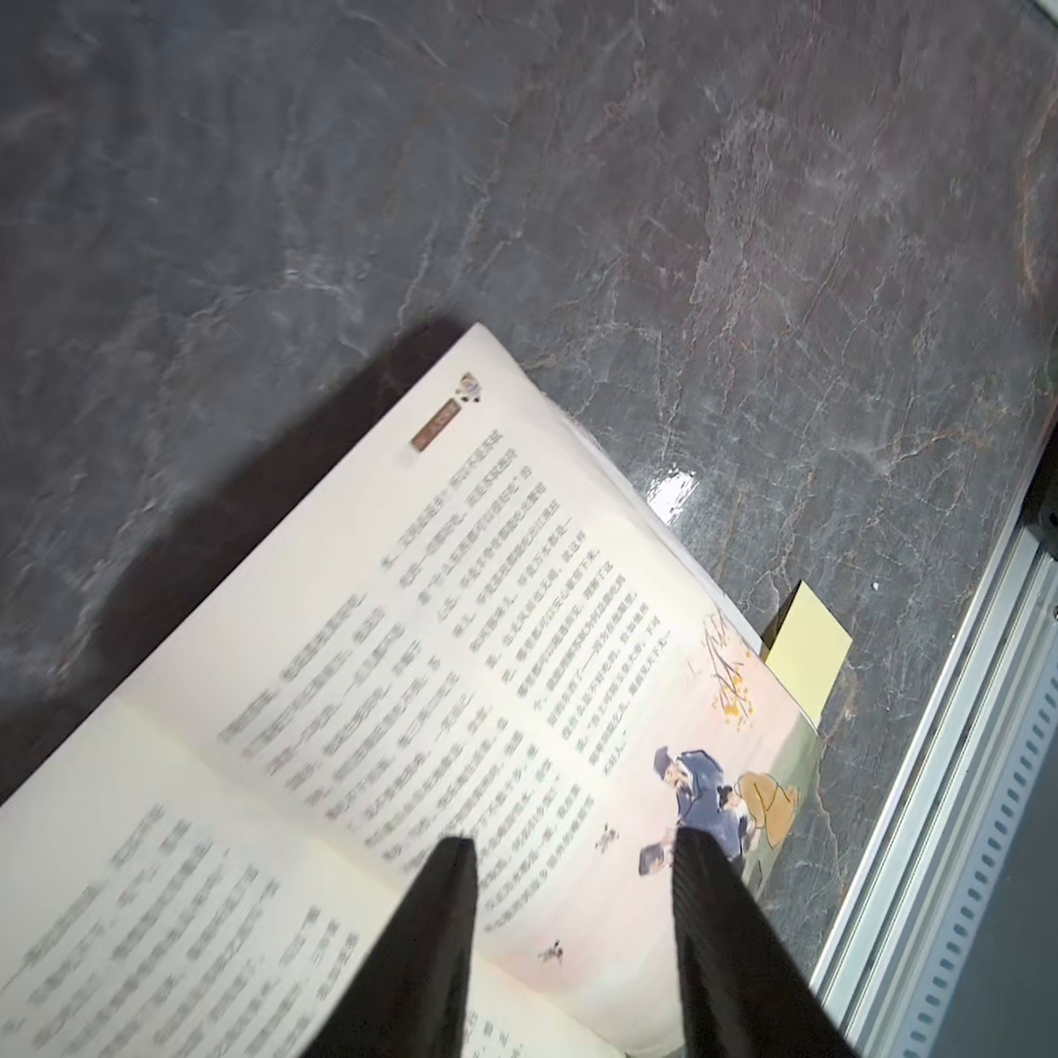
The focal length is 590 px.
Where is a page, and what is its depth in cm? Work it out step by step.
Position in the image: (450, 663)
Opposite edges: (382, 882), (687, 570)
Apparent span = √((687 − 382)² + (882 − 570)²) = 436 px
Actual span ≈ 16.2 cm
Distance from the camera = focal length × actual span / apparent span = 590 × 16.2 / 436 = 21.9 cm
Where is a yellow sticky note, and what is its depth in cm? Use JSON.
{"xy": [808, 651], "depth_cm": 31.0}
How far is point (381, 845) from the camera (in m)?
0.20
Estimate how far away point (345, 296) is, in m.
0.21
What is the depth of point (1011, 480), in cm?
37.6
